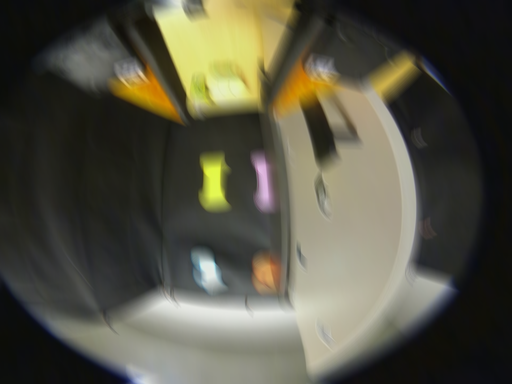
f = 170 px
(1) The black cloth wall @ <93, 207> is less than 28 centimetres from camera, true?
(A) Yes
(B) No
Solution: (B) No
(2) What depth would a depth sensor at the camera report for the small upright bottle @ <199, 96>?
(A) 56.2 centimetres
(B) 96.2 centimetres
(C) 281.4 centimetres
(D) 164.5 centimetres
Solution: (A) 56.2 centimetres
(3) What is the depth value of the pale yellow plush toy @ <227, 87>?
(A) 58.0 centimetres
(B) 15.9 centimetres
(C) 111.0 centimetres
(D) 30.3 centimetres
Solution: (A) 58.0 centimetres
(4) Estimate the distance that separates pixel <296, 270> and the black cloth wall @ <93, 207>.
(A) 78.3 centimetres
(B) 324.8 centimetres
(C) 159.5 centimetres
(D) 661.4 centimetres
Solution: (A) 78.3 centimetres
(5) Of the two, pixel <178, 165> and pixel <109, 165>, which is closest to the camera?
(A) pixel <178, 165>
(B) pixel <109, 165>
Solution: (B) pixel <109, 165>
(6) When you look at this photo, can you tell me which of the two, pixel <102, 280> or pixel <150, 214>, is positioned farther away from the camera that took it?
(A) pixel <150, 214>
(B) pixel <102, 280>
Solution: (A) pixel <150, 214>
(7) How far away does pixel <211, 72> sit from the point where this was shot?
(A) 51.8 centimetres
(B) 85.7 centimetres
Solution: (A) 51.8 centimetres
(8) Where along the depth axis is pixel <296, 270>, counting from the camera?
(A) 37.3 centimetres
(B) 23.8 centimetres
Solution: (A) 37.3 centimetres
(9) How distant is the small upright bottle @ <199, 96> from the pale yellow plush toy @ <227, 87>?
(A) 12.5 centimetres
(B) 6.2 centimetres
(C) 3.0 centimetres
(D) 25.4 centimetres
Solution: (A) 12.5 centimetres
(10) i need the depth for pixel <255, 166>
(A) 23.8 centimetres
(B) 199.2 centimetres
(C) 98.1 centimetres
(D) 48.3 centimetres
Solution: (C) 98.1 centimetres
